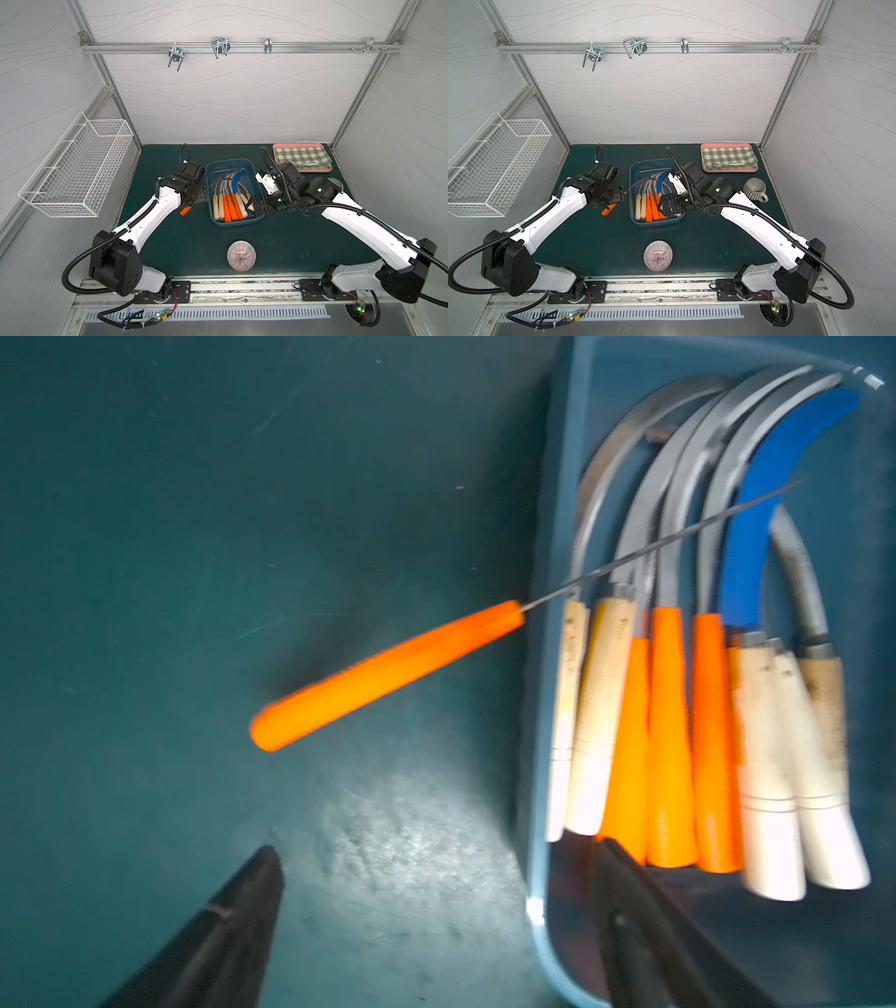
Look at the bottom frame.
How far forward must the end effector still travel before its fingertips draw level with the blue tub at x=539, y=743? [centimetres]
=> 6.6 centimetres
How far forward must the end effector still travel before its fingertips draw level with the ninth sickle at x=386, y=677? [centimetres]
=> 7.5 centimetres
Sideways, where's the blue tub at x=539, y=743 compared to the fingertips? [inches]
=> 1.9 inches to the right
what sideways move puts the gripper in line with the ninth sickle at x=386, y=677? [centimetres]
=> 1.6 centimetres to the left
